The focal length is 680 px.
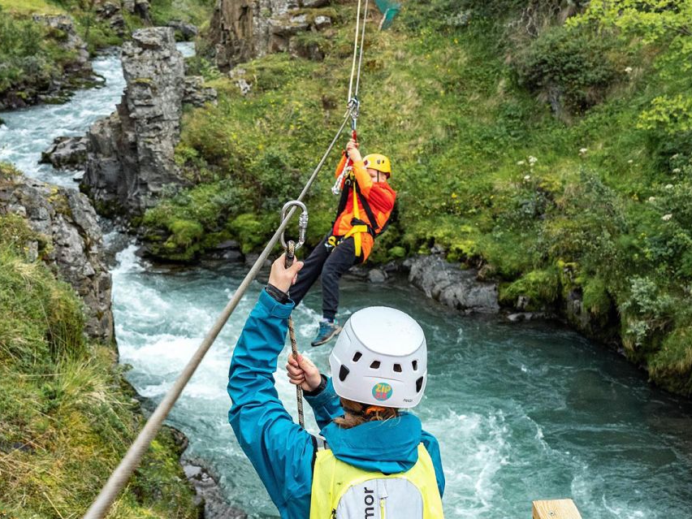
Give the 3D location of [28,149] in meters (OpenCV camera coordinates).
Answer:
(-8.01, -2.77, 16.95)

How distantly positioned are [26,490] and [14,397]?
819mm

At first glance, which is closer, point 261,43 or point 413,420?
point 413,420

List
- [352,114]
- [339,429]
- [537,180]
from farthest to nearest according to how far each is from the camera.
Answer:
[537,180]
[352,114]
[339,429]

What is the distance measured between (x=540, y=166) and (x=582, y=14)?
156 inches

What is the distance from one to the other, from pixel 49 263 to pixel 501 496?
217 inches

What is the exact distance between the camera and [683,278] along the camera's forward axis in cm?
973

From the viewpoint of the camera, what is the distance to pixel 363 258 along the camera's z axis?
23.5ft

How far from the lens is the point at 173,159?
15173 mm

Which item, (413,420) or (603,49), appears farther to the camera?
(603,49)

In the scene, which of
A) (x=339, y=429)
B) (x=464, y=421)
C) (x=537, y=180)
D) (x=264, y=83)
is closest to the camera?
(x=339, y=429)

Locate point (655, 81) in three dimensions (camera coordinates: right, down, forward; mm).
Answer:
(6048, -3482, 13423)

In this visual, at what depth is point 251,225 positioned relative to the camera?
14.0 m

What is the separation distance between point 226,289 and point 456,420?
548cm

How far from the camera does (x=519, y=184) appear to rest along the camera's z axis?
13.2 m

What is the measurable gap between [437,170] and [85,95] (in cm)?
1313

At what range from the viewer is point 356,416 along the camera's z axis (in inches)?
83.3

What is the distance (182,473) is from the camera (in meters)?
7.03

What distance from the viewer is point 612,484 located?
786cm

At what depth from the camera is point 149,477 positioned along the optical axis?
5966 millimetres

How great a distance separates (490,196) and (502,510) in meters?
7.29

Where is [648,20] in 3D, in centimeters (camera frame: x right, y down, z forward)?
(453, -358, 1028)
